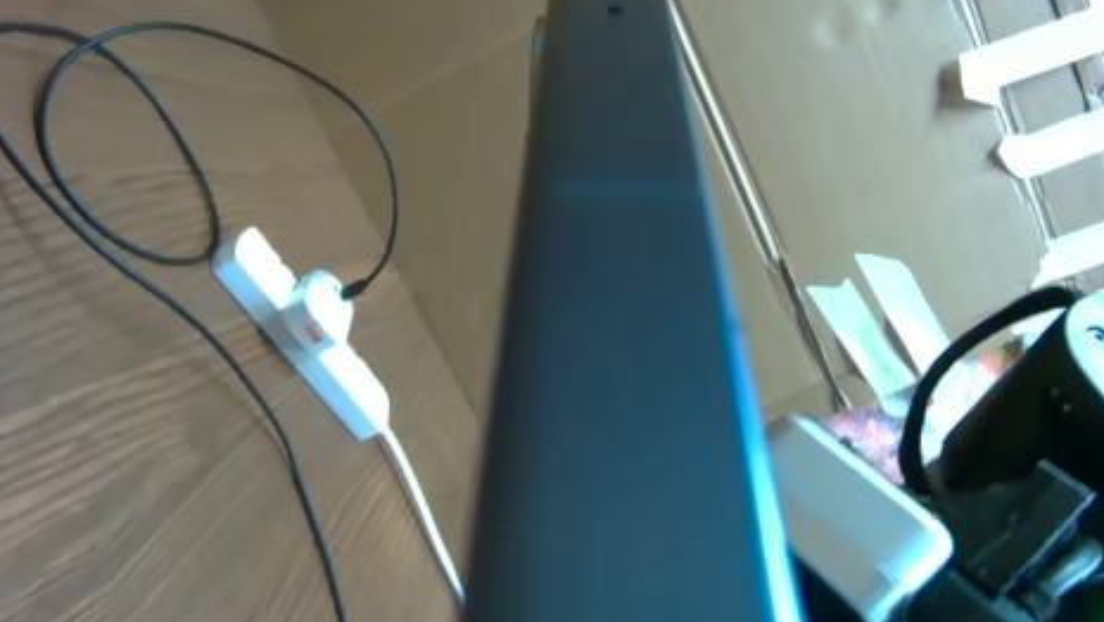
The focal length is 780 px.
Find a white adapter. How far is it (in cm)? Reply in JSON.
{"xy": [300, 312], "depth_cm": 59.8}
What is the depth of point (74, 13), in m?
0.553
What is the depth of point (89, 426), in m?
0.402
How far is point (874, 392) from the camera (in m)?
0.994
